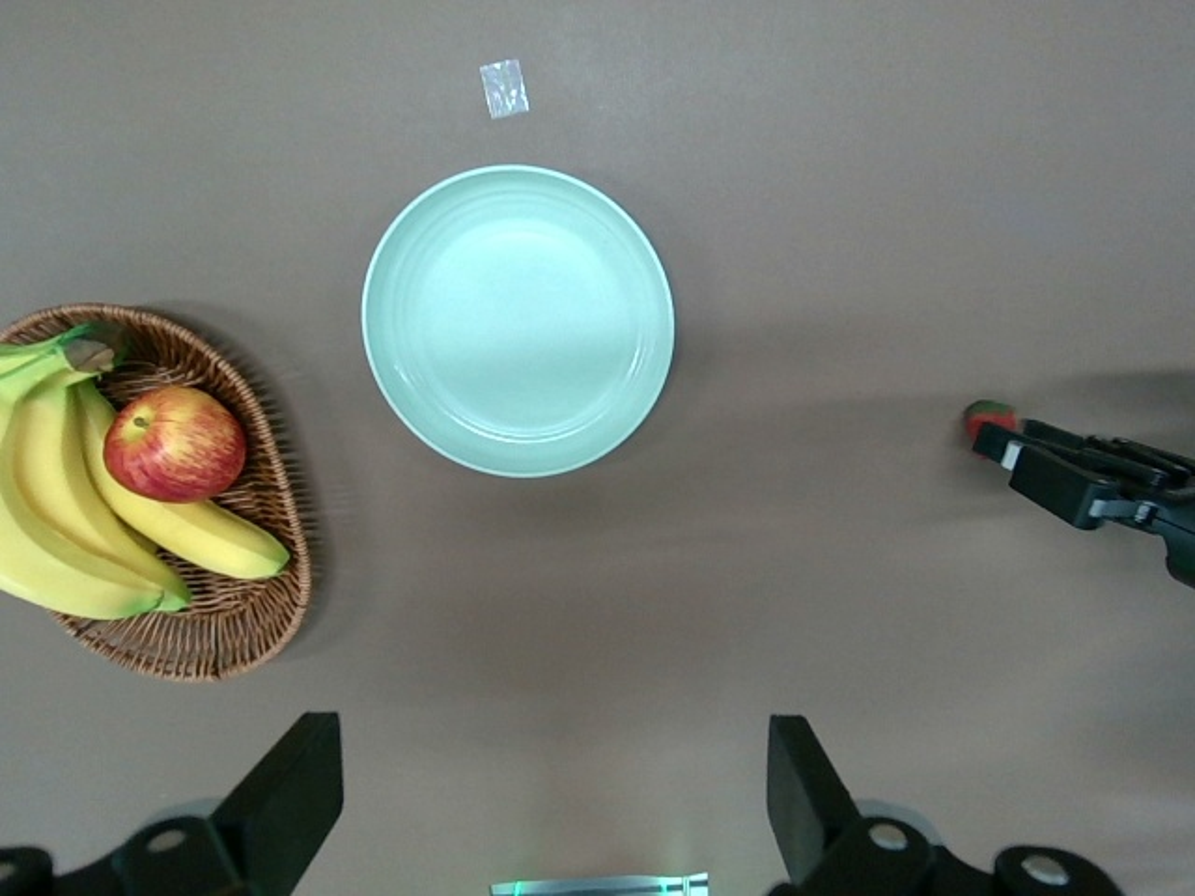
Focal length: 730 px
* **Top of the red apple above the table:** 7.8 centimeters
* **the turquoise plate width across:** 19.8 centimeters
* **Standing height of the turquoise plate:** 2.0 centimeters
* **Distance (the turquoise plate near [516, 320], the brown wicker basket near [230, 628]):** 32.3 centimeters
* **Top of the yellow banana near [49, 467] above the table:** 8.5 centimeters
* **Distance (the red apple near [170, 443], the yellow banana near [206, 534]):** 7.7 centimeters
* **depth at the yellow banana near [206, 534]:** 48.3 centimeters
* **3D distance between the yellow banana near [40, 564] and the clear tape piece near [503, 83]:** 40.0 centimeters
